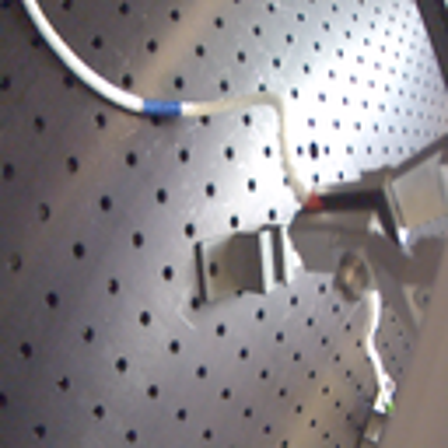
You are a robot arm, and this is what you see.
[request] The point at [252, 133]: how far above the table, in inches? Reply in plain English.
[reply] Measured up from the table, the point at [252, 133] is at 0.0 inches.
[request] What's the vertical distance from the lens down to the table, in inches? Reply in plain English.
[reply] The camera is 7.8 inches above the table.
